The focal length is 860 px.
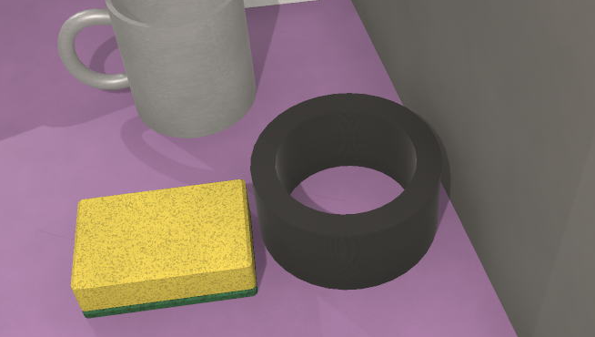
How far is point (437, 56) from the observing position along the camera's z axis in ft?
1.508

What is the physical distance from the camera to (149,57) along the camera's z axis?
1.648 ft

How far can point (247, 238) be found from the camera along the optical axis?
1.496 feet

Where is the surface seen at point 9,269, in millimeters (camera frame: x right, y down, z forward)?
(-162, 56, 491)

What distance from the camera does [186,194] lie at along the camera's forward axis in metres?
0.478

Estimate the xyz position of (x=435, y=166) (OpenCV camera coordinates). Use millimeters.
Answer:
(73, -1, 455)

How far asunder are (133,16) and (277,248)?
186mm

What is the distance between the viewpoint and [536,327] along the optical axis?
40.8cm

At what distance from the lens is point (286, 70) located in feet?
1.921

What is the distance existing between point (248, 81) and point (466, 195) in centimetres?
16.4

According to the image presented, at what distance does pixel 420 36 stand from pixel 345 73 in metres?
0.106

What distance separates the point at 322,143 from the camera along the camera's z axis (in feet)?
1.659

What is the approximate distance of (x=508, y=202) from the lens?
1.329 feet
